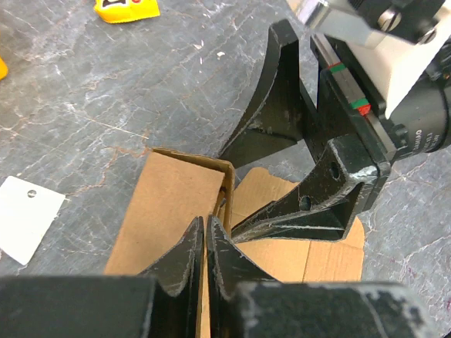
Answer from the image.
### To pan the camera from the small white card @ (21, 211) toward the yellow candy packet @ (109, 13), which way should it turn, right or left? Return JSON.
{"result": "right"}

### Picture this frame reflected across its horizontal center line. On which side of the small white card @ (21, 211), right or left, does the yellow candy packet @ (109, 13) land? Return JSON.
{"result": "right"}

### If the picture were mirrored top-to-bottom, would the small white card @ (21, 211) then sit nearer the bottom edge than the yellow candy packet @ (109, 13)? Return JSON.
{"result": "no"}

